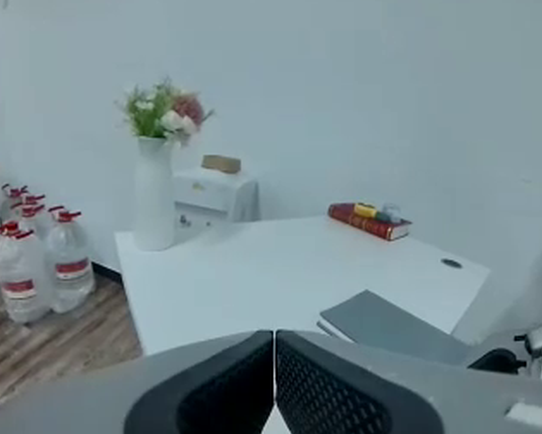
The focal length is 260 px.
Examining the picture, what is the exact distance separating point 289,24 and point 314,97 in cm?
36.9

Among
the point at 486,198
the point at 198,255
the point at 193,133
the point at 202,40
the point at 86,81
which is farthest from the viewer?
the point at 86,81

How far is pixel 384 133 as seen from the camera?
1.051 m

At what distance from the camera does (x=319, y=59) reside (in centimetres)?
103.0

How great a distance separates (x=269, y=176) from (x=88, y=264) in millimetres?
1294

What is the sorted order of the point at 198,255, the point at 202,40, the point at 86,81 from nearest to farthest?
the point at 198,255
the point at 202,40
the point at 86,81

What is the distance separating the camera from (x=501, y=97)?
0.869 metres

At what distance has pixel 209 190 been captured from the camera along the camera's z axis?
97.5 centimetres

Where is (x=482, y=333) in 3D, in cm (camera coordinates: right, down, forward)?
(118.6, 68.0, 116.2)

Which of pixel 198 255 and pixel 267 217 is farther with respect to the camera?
pixel 267 217

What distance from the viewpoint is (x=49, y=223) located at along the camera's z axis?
4.178ft

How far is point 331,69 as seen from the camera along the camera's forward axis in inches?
40.55

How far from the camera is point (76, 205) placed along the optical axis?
1599 mm

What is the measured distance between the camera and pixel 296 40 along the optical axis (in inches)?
40.43

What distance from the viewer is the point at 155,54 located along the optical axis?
119.3 cm

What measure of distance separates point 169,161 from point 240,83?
803 mm

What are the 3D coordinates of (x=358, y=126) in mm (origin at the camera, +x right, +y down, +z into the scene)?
(389, -399, 1070)

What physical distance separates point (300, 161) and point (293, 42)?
21.94 inches

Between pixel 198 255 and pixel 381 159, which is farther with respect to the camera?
pixel 381 159

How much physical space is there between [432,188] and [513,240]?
0.542 meters

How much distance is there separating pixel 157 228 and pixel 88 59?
156.7 cm

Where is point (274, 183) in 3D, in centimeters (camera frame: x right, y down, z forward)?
(1.6, -16.0, 122.7)

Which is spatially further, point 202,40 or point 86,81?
point 86,81
